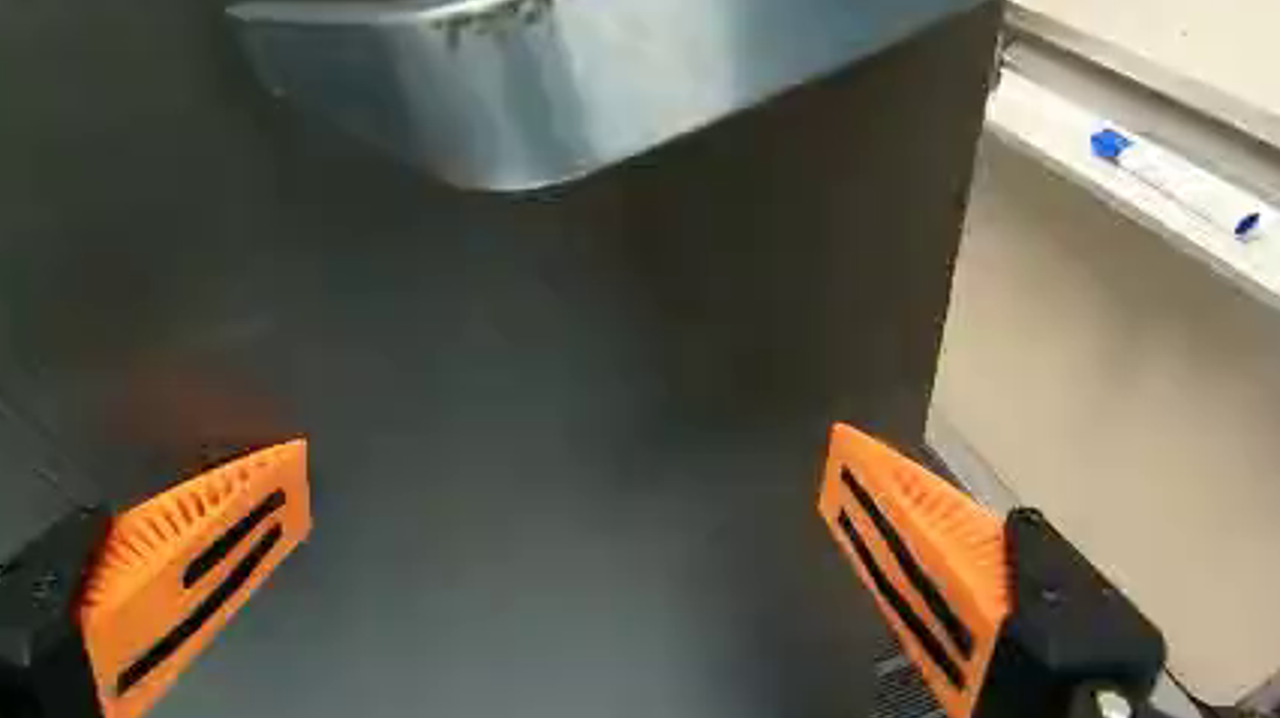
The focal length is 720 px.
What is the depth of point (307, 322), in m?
0.158
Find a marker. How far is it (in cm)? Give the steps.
Location: (1158, 169)
Edge pixels: (1093, 133), (1259, 225)
Size in the image = sqrt((1259 - 1093)**2 + (225 - 133)**2) = 190 px
Actual size ~ 12.2 cm
Depth = focal length * actual size / size in the image = 720 * 12.2 / 190 = 46.2 cm
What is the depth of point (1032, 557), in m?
0.126
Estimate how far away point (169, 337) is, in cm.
14.9
